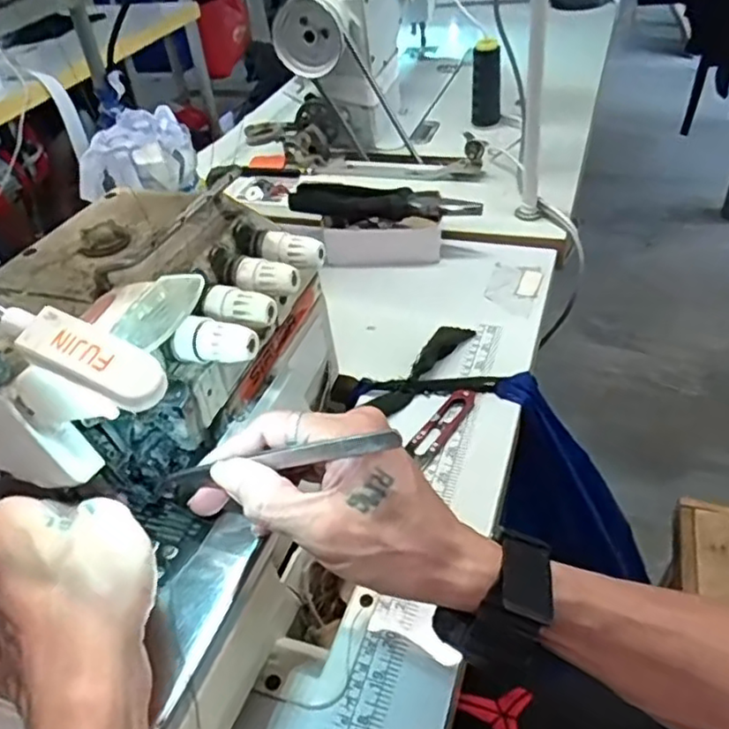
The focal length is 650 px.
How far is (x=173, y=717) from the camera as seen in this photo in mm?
278

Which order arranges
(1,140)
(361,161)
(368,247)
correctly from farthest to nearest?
(1,140)
(361,161)
(368,247)

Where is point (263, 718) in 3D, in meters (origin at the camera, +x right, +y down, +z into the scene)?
(-0.056, 0.197, 0.362)

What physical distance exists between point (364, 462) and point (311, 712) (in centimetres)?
16.7

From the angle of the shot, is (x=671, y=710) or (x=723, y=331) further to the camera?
(x=723, y=331)

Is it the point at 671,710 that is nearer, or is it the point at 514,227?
the point at 671,710

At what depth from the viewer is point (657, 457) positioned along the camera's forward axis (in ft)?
4.562

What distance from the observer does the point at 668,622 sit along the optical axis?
30.6 centimetres

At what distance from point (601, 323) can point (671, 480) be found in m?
0.570

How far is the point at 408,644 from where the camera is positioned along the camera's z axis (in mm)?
386

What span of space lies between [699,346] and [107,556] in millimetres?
1738

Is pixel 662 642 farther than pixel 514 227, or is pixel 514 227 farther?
pixel 514 227

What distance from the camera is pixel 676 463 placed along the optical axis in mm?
1382

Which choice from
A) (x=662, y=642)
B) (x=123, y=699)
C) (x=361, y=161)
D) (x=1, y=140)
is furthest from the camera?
(x=1, y=140)

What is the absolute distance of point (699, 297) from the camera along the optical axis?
5.818ft

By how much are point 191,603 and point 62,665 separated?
0.101 m

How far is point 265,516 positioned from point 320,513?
25 millimetres

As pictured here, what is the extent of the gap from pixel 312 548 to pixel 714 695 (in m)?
0.197

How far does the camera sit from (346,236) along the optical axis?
0.692 meters

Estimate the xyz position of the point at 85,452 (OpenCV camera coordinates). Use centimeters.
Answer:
(-12.7, 4.0, 29.5)

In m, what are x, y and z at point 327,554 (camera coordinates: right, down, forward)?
(-0.016, 0.084, 0.287)

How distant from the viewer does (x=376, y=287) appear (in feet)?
2.226

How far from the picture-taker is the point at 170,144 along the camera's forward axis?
2.241 feet
